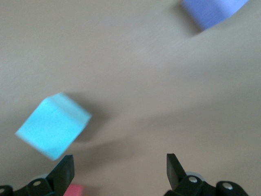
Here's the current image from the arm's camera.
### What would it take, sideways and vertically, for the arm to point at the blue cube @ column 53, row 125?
left: 3.4 inches, up: 0.8 inches

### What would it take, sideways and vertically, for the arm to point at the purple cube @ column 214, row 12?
right: 4.8 inches, up: 6.6 inches

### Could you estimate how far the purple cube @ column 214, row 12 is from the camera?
8.2 inches

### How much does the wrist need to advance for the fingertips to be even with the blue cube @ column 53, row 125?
1.5 inches

